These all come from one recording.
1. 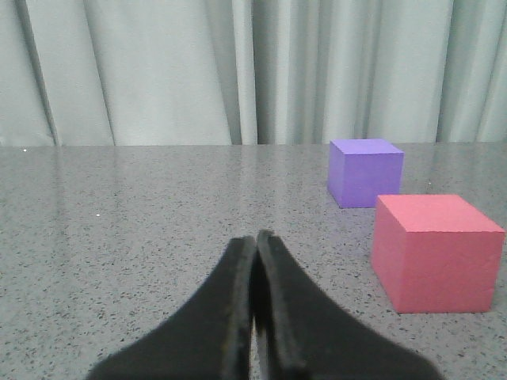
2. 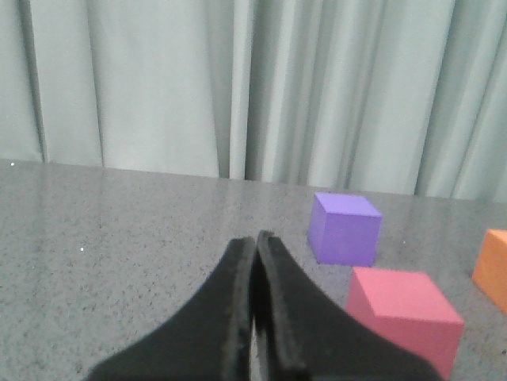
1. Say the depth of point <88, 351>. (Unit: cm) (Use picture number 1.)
Around 22 cm.
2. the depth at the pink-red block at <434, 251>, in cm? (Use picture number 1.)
That's 24 cm.
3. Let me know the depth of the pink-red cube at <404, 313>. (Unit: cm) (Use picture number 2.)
The depth is 25 cm.
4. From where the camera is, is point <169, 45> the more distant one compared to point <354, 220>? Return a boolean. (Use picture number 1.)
true
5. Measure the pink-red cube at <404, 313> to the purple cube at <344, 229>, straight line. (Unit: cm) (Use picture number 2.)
Roughly 16 cm.
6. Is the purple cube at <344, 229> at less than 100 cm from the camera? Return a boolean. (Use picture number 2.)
true
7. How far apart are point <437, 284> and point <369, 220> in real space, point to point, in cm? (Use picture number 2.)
The distance is about 10 cm.
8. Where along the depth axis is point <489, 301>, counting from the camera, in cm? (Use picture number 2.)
About 39 cm from the camera.
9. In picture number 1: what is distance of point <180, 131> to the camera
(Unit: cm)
The depth is 65 cm.
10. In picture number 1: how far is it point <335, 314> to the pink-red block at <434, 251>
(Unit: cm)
~19 cm
